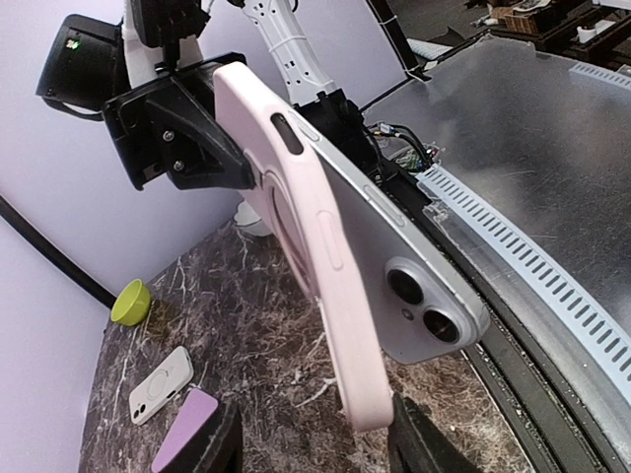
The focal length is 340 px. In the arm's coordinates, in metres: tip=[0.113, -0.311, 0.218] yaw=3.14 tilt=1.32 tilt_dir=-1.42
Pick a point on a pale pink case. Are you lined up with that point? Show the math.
Pale pink case: at (252, 105)
Where the gripper would land if lowered vertically: (454, 471)
Error right in the image ≈ 0.016 m (as if seen from straight overhead; perspective puts the point's pixel left of the landing spot)
Error up in the image ≈ 0.085 m
Image right, in the arm's axes = (cos(yaw), sin(yaw)) = (cos(3.14), sin(3.14)) = (-1.000, 0.002)
Image up, in the arm's axes = (-sin(yaw), cos(yaw)) = (-0.002, -1.000)
Move = error right × image right + error up × image up = 0.016 × (-1.000, 0.002) + 0.085 × (-0.002, -1.000) = (-0.016, -0.085) m
Goal = tip + move = (0.113, -0.311) + (-0.016, -0.085) = (0.097, -0.396) m
Distance to move = √((-0.016)² + (-0.085)²) = 0.086 m
Lined up (within 0.02 m)? 0.086 ≥ 0.02, so no
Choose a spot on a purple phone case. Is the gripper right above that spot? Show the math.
Purple phone case: at (200, 404)
Where the gripper would land if lowered vertically: (454, 471)
Error right in the image ≈ -0.303 m
Error up in the image ≈ 0.125 m
Image right, in the arm's axes = (cos(yaw), sin(yaw)) = (cos(3.14), sin(3.14)) = (-1.000, 0.002)
Image up, in the arm's axes = (-sin(yaw), cos(yaw)) = (-0.002, -1.000)
Move = error right × image right + error up × image up = -0.303 × (-1.000, 0.002) + 0.125 × (-0.002, -1.000) = (0.303, -0.126) m
Goal = tip + move = (0.113, -0.311) + (0.303, -0.126) = (0.416, -0.437) m
Distance to move = √(0.303² + (-0.126)²) = 0.328 m
Lined up (within 0.02 m)? 0.328 ≥ 0.02, so no
